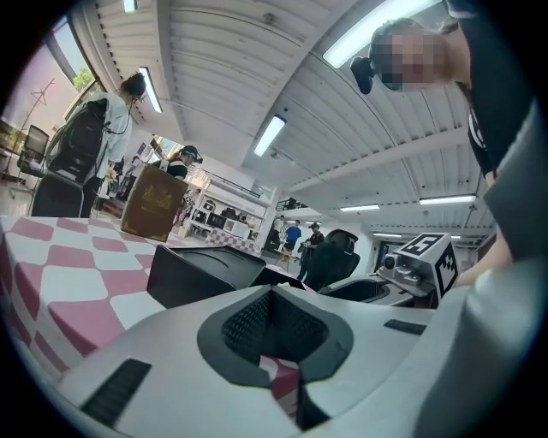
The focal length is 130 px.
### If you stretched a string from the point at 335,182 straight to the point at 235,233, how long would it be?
It's about 286 cm.

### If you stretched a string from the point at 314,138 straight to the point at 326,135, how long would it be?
It's about 24 cm.

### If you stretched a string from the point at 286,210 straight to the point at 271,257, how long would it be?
It's about 215 cm.

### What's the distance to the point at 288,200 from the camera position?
The point at 288,200 sits about 538 cm away.

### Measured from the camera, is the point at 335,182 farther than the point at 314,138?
yes

